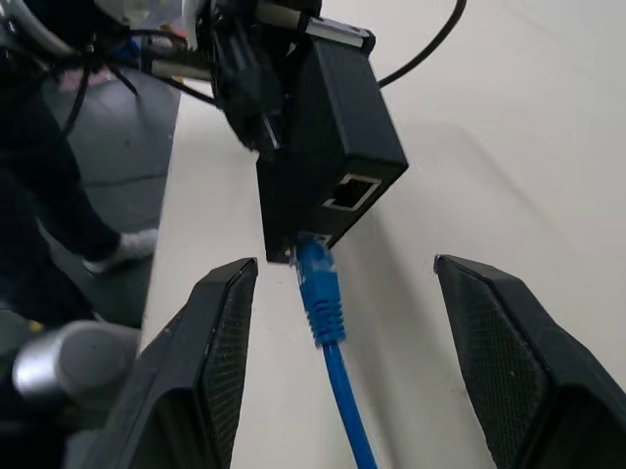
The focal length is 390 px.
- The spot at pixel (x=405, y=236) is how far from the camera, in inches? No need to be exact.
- 9 inches.
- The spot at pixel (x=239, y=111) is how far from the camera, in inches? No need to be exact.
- 5 inches.
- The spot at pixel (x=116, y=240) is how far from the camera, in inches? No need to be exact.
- 42 inches.
